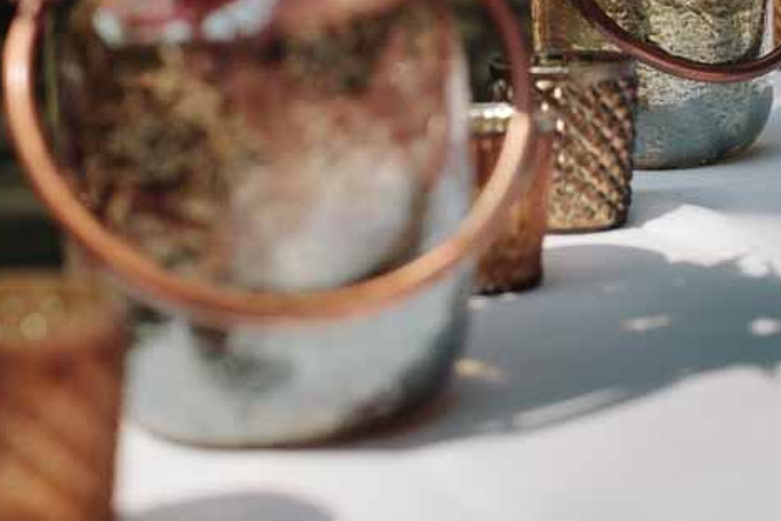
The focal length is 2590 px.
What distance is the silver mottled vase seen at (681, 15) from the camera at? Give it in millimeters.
Depth: 1179 millimeters.
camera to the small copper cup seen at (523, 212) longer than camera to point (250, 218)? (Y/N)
Y
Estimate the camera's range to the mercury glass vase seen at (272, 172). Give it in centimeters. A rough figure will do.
That's 78 centimeters.
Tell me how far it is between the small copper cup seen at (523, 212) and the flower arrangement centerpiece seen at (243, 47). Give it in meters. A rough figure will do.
Roughly 0.20 meters in a straight line.
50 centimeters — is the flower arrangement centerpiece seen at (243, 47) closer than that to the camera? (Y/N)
N
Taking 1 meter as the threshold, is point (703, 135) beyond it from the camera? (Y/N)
Y
